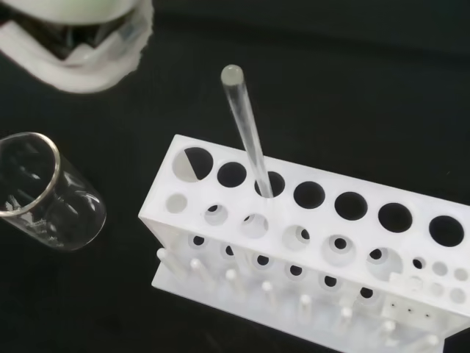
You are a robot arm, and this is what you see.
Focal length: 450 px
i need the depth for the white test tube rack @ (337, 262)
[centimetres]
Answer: 29.5
